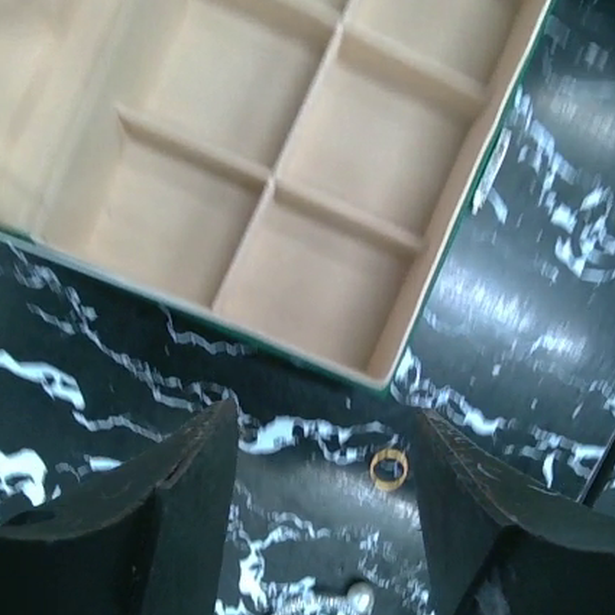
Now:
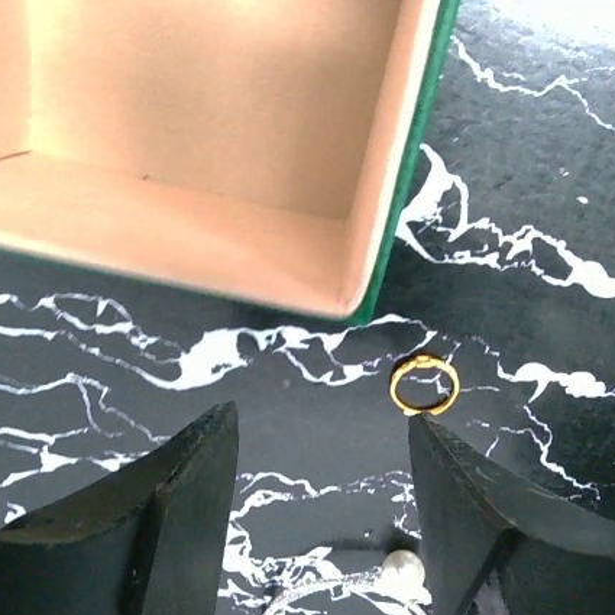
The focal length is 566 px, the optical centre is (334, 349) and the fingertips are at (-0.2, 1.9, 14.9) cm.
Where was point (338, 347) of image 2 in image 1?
[345, 440]
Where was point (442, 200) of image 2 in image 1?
[408, 369]
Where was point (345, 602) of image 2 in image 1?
out of view
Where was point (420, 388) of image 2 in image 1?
[385, 472]
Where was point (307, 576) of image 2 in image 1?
[294, 601]
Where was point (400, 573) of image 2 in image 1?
[358, 602]
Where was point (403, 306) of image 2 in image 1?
[383, 419]
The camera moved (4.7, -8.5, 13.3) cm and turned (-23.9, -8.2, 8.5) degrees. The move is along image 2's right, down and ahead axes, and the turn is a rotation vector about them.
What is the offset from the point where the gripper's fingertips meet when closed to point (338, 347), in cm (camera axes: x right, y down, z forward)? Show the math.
In image 1: (345, 440)
Lens distortion: small
Without the rotation = (345, 440) rotated by (23.9, 8.2, -8.5) degrees = (425, 191)
Shift in y = 191 − 347 = -156 px
Pixels from centre = 191 − 349 = -158 px
Depth = (focal length × move down − pixels from centre × move ahead) ÷ shift = (566 × (-8.5) − (-158) × 13.3) ÷ (-156) = (-4811 − (-2101.4)) ÷ (-156) = -2709.6 ÷ (-156) = 17.4 cm
Right of the camera = (x − centre x) × depth ÷ focal length = (338 − 334) × 17.4 ÷ 566 = 0.1 cm
Down from the camera = (y − centre y) × depth ÷ focal length = (347 − 349) × 17.4 ÷ 566 = -0.1 cm
From the fingertips = (right, down, depth) − fingertips = (0.1, -0.1, 17.4) − (-0.2, 1.9, 14.9) = (0.3, -2.0, 2.5) cm
Would the fingertips close on that exact spot? no
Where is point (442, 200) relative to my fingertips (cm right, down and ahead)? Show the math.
In image 1: (408, 369)
Lens distortion: small
Without the rotation = (408, 369) rotated by (23.9, 8.2, -8.5) degrees = (487, 99)
Shift in y = 99 − 200 = -101 px
Pixels from centre = 99 − 349 = -250 px
Depth = (focal length × move down − pixels from centre × move ahead) ÷ shift = (566 × (-8.5) − (-250) × 13.3) ÷ (-101) = (-4811 − (-3325)) ÷ (-101) = -1486 ÷ (-101) = 14.7 cm
Right of the camera = (x − centre x) × depth ÷ focal length = (442 − 334) × 14.7 ÷ 566 = 2.8 cm
Down from the camera = (y − centre y) × depth ÷ focal length = (200 − 349) × 14.7 ÷ 566 = -3.9 cm
From the fingertips = (right, down, depth) − fingertips = (2.8, -3.9, 14.7) − (-0.2, 1.9, 14.9) = (3.0, -5.8, -0.2) cm
Would the fingertips close on that exact spot? no
